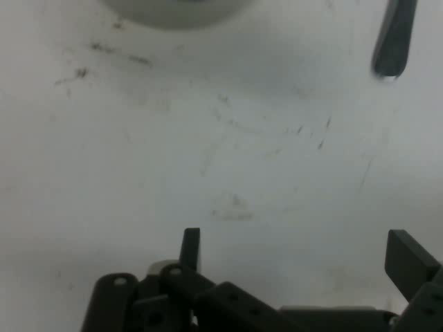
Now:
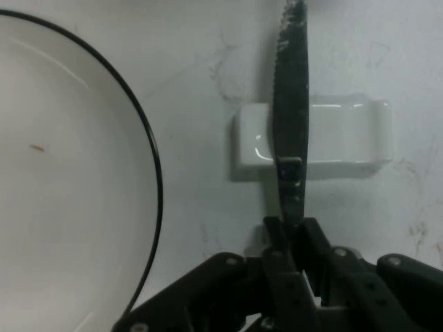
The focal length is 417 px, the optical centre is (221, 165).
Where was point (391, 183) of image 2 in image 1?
out of view
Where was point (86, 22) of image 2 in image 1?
out of view
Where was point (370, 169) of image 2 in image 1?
out of view
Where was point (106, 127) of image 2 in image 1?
out of view
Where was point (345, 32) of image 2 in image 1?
out of view
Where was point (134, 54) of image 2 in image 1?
out of view
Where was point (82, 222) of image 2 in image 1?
out of view
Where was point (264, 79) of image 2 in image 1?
out of view
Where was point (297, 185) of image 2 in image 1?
out of view
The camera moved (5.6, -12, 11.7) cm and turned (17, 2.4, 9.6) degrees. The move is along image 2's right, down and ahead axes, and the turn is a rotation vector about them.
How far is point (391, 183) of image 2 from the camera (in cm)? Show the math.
Same point in image 1: out of view, so can't triangulate
Depth by eye: about 20.8 cm
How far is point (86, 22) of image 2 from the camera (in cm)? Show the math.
Same point in image 1: out of view, so can't triangulate
Depth by eye: about 22.0 cm
